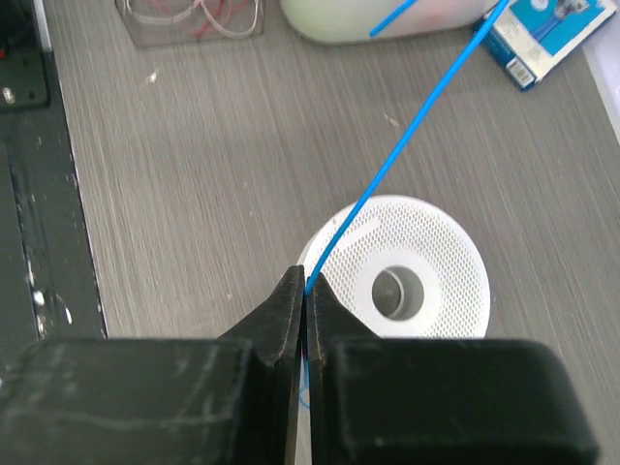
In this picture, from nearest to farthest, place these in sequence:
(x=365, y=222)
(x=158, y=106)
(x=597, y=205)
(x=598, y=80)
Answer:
(x=365, y=222) < (x=158, y=106) < (x=597, y=205) < (x=598, y=80)

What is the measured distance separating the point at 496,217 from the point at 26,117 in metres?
0.560

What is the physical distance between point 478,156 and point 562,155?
5.06 inches

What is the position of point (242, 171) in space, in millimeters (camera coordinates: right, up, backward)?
(-79, 69, -438)

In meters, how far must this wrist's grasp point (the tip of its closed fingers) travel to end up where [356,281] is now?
0.228

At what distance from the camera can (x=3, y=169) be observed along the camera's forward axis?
0.393m

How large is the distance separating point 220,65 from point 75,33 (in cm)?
16.7

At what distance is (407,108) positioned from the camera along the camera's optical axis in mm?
487

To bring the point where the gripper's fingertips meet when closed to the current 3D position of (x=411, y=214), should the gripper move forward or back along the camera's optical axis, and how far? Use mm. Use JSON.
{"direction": "forward", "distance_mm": 241}

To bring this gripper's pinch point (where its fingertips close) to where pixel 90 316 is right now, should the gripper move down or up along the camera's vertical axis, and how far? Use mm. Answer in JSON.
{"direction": "down", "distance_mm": 68}

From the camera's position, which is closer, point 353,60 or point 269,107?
point 269,107

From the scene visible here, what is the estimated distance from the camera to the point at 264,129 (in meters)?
0.451

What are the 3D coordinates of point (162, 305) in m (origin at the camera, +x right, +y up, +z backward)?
(-0.158, -0.078, -0.399)

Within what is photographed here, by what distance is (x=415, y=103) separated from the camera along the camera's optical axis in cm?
49.0

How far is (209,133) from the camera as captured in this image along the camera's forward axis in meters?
0.439

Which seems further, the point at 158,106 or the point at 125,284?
the point at 158,106

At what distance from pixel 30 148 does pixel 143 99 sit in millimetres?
129

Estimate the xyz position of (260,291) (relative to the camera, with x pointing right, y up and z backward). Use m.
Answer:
(-0.057, -0.065, -0.418)

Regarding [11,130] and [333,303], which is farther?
[11,130]

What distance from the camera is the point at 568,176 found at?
0.509 metres

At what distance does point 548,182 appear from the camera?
0.503m

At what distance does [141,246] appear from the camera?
15.99 inches

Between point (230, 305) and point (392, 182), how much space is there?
241 mm

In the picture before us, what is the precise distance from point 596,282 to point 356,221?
1.153 feet

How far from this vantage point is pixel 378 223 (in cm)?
38.3

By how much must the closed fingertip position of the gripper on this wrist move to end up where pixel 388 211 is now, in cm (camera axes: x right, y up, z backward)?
(8.2, 3.9, -23.8)

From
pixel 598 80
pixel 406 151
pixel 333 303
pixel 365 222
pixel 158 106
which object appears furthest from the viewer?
pixel 598 80
